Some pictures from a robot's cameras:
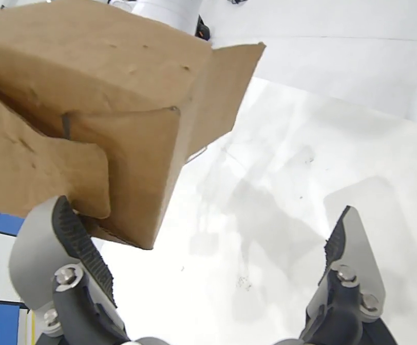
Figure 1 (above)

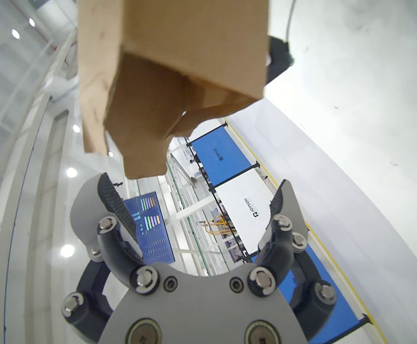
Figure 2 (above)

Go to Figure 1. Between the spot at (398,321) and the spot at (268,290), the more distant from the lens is the spot at (268,290).
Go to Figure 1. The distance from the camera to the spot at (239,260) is 348mm.
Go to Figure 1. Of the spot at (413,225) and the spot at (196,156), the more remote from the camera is the spot at (196,156).
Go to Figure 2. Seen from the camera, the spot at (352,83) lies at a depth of 300mm.
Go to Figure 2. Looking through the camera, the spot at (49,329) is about 2887mm away.
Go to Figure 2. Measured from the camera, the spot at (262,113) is 2091mm away.
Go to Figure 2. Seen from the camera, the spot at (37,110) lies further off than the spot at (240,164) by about 1776mm.
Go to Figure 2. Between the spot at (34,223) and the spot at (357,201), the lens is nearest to the spot at (357,201).
